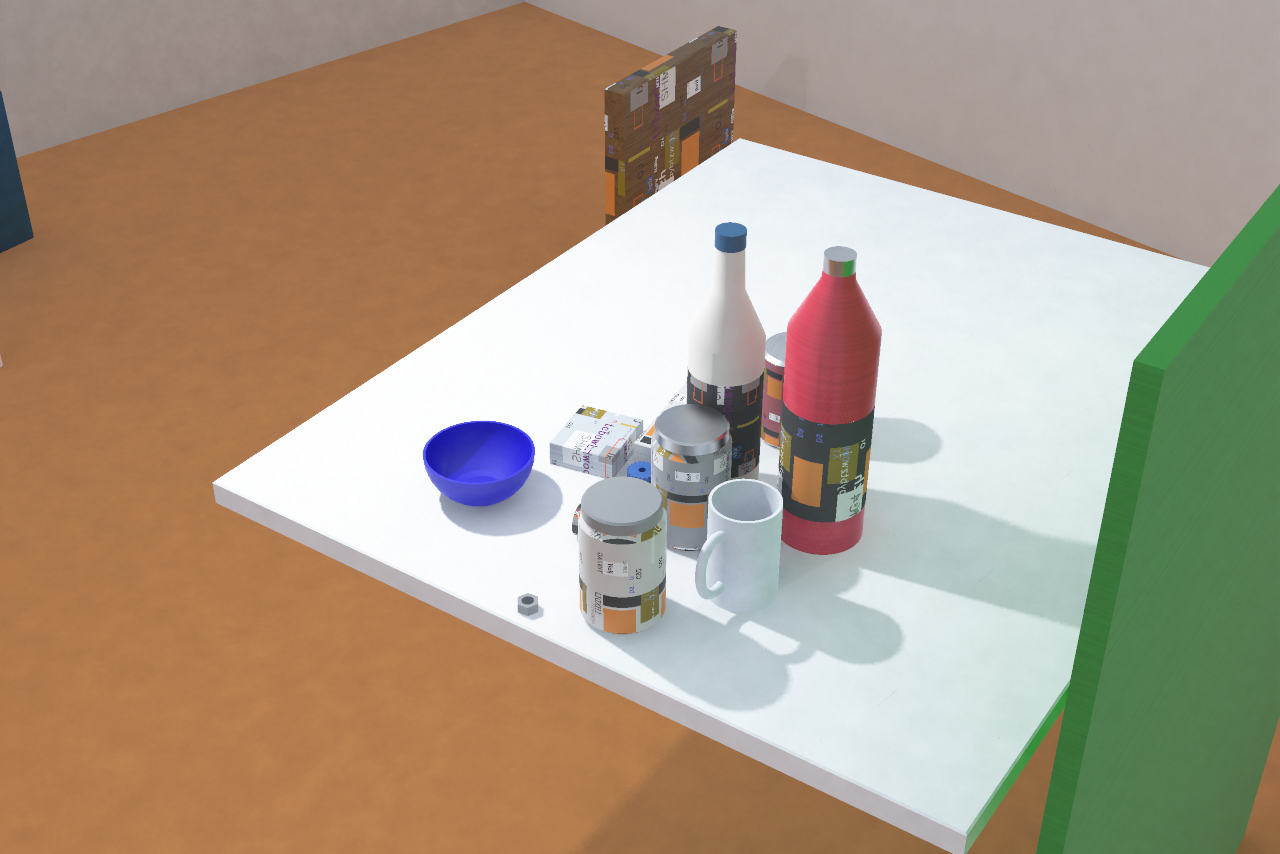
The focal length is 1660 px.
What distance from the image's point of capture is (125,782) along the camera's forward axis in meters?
2.629

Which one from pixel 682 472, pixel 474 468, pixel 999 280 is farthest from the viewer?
pixel 999 280

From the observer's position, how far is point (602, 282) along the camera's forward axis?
2.096m

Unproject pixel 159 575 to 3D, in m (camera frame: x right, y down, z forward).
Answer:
(-0.885, 0.273, 3.058)

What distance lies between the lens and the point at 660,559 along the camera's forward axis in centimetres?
150.8

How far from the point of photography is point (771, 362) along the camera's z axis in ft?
5.696

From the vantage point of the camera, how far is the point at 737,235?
5.093 ft

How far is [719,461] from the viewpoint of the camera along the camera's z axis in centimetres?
158.7

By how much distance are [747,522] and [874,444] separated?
0.337 meters

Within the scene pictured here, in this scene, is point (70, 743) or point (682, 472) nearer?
point (682, 472)

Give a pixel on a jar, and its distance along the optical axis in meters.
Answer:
(689, 468), 1.580 meters

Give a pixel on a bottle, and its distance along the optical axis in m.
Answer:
(730,352), 1.595 m

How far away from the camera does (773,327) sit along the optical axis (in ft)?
6.578

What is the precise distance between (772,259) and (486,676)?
1.035m

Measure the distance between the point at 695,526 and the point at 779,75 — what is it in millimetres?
3449

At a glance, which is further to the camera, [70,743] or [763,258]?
[70,743]

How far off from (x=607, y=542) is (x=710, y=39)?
2.523m

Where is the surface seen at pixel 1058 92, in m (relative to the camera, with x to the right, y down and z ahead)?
(1.050, -0.839, 4.170)

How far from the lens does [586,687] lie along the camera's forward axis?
2813mm
